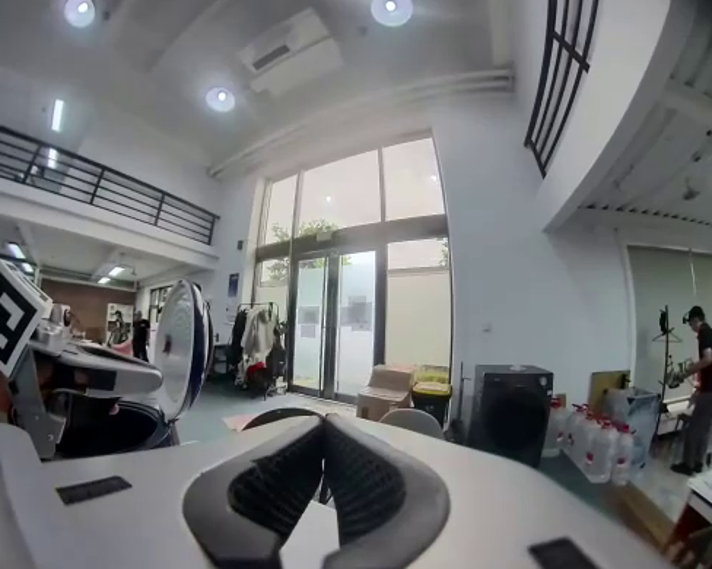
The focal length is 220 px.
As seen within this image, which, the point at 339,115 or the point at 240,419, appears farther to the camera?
the point at 339,115

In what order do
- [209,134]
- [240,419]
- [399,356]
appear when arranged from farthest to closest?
[209,134] → [399,356] → [240,419]

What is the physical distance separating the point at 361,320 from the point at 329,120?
3.912 m

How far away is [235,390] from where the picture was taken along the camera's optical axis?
358.0cm

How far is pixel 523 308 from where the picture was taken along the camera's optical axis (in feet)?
8.293

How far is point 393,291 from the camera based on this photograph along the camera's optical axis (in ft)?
11.554

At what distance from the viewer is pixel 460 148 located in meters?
3.316

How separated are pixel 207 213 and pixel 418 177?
4.955 metres

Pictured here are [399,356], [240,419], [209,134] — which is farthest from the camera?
[209,134]

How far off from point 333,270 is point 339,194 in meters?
1.594

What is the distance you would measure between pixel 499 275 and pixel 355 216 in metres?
2.554

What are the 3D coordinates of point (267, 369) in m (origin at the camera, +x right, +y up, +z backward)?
(-1.506, -1.469, -3.440)

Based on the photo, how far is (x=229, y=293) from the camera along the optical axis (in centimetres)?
444.8

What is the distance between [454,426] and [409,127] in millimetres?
4920

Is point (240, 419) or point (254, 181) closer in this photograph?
point (240, 419)

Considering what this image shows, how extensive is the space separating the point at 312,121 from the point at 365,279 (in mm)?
3334

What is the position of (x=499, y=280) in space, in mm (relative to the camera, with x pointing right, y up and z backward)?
(1879, 80, -2723)

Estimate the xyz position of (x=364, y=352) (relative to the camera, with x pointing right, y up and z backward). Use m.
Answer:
(0.144, -1.086, -3.470)

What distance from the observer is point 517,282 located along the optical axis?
2629 millimetres

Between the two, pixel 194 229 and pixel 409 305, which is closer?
pixel 409 305

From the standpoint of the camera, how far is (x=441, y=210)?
137.59 inches

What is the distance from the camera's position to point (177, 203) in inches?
162.67

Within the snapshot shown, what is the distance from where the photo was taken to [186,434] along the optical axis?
5.551 feet
